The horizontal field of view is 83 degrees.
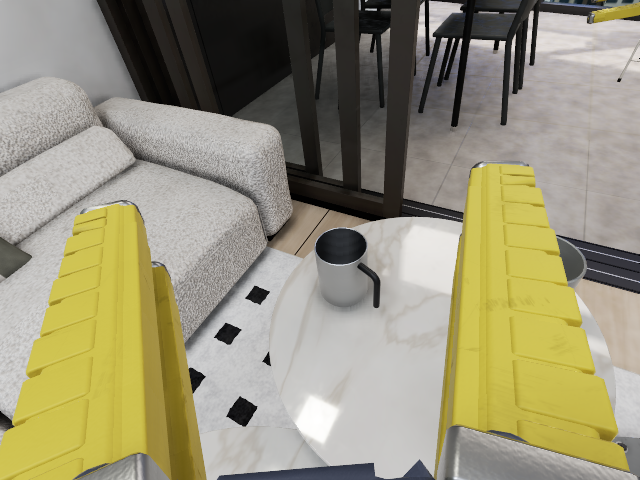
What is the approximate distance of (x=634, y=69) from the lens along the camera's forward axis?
2.45 m

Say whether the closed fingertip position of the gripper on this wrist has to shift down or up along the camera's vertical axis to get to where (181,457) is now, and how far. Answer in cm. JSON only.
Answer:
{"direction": "down", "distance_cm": 5.8}

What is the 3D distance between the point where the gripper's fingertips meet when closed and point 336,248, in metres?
0.54

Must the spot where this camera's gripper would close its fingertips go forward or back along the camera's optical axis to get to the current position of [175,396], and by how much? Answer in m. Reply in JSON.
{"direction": "back", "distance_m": 0.046}

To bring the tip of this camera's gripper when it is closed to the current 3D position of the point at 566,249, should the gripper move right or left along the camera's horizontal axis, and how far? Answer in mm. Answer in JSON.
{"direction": "right", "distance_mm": 404}

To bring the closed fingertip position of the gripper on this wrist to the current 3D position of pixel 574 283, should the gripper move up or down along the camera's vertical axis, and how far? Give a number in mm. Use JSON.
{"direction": "down", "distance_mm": 69}

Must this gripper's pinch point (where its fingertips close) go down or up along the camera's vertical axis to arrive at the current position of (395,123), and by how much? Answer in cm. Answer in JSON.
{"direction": "up", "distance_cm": 40.8}

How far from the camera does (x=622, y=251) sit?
1352 millimetres

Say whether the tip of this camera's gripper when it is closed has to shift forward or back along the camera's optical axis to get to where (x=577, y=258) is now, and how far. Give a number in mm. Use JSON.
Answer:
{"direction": "forward", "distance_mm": 418}

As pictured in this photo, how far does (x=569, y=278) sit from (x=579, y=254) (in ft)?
0.16

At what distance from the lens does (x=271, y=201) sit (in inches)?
55.76

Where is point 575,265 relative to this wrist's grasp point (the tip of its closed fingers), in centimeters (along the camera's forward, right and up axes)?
(42.4, 41.0, -4.6)

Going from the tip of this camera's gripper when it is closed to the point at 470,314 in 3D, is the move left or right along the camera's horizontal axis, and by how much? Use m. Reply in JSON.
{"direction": "right", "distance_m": 0.037}

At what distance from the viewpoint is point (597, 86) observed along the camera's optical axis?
2.32m

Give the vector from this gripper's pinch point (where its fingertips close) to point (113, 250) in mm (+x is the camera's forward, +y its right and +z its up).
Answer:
(-40, -56, -8)

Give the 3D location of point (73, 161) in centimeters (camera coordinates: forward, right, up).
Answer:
(130.0, -89.1, 28.4)

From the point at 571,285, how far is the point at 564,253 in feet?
0.27

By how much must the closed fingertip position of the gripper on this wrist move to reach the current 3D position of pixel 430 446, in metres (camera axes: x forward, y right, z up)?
(0.349, 0.157, -0.290)

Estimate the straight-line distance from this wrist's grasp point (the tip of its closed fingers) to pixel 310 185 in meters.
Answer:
1.57
